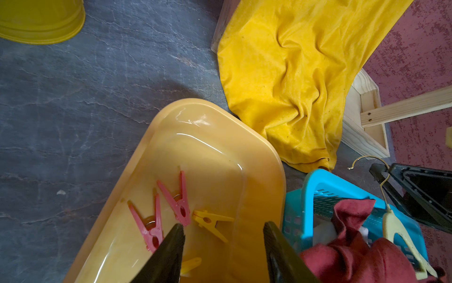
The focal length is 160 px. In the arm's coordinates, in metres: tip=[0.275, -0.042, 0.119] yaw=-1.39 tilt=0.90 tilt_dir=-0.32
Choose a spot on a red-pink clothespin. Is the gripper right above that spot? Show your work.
Red-pink clothespin: pixel (179, 205)
Going straight down, the gripper lands at: (179, 212)
Gap right in the image ≈ 0.000 m
Gap up in the image ≈ 0.006 m
Image right, in the arm's axes = (cos(yaw), sin(yaw)) = (cos(-1.39), sin(-1.39)) = (0.180, -0.984)
Image up, in the arm's axes = (-sin(yaw), cos(yaw)) = (0.984, 0.180)
Move = gap right · image right + gap up · image up = 0.000 · (0.180, -0.984) + 0.006 · (0.984, 0.180) = (0.006, 0.001) m
New position = tip + move = (0.275, -0.042) + (0.006, 0.001) = (0.281, -0.041) m
Distance to move = √(0.006² + 0.001²) = 0.006 m
Lined up (within 0.02 m)? 0.006 < 0.02, so yes
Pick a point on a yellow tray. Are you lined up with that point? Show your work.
Yellow tray: pixel (195, 139)
Going straight down, the gripper lands at: (179, 212)
Gap right in the image ≈ 0.016 m
Gap up in the image ≈ 0.080 m
Image right, in the arm's axes = (cos(yaw), sin(yaw)) = (cos(-1.39), sin(-1.39)) = (0.180, -0.984)
Image up, in the arm's axes = (-sin(yaw), cos(yaw)) = (0.984, 0.180)
Move = gap right · image right + gap up · image up = 0.016 · (0.180, -0.984) + 0.080 · (0.984, 0.180) = (0.082, -0.001) m
New position = tip + move = (0.275, -0.042) + (0.082, -0.001) = (0.357, -0.043) m
Distance to move = √(0.082² + (-0.001)²) = 0.082 m
Lined up (within 0.02 m)? 0.082 ≥ 0.02, so no
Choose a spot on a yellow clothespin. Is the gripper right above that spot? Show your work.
Yellow clothespin: pixel (207, 219)
Going straight down, the gripper lands at: (179, 212)
Gap right in the image ≈ 0.036 m
Gap up in the image ≈ -0.010 m
Image right, in the arm's axes = (cos(yaw), sin(yaw)) = (cos(-1.39), sin(-1.39)) = (0.180, -0.984)
Image up, in the arm's axes = (-sin(yaw), cos(yaw)) = (0.984, 0.180)
Move = gap right · image right + gap up · image up = 0.036 · (0.180, -0.984) + (-0.010) · (0.984, 0.180) = (-0.003, -0.037) m
New position = tip + move = (0.275, -0.042) + (-0.003, -0.037) = (0.272, -0.079) m
Distance to move = √((-0.003)² + (-0.037)²) = 0.037 m
Lined up (within 0.02 m)? 0.037 ≥ 0.02, so no
